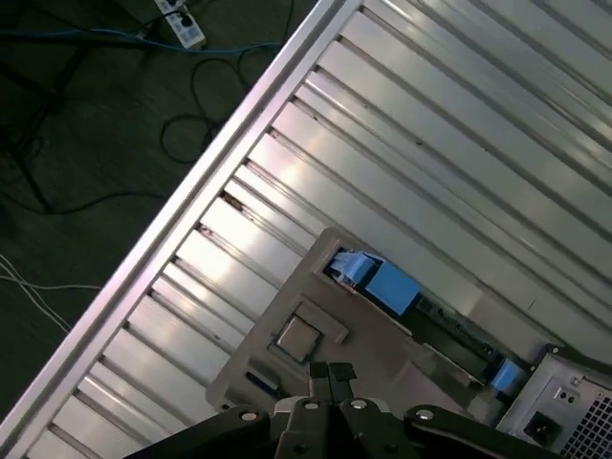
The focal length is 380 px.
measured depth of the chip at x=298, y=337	35.8 centimeters.
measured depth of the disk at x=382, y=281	22.0 centimeters.
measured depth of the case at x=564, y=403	33.8 centimeters.
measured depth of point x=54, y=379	36.4 centimeters.
